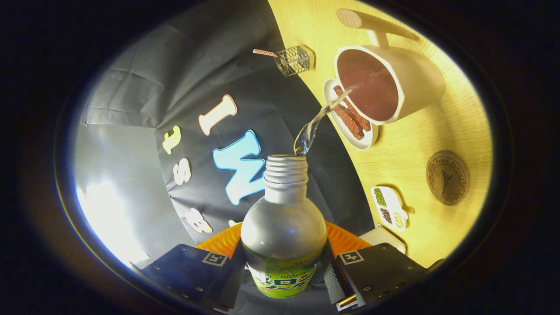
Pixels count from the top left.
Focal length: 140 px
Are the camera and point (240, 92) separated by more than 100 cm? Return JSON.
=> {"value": false}
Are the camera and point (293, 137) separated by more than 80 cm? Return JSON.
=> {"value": false}
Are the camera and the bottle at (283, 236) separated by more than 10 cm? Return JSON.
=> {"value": false}
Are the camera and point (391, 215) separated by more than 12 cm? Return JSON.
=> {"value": true}
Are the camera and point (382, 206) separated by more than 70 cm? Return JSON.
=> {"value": false}
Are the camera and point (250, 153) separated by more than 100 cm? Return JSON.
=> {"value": false}
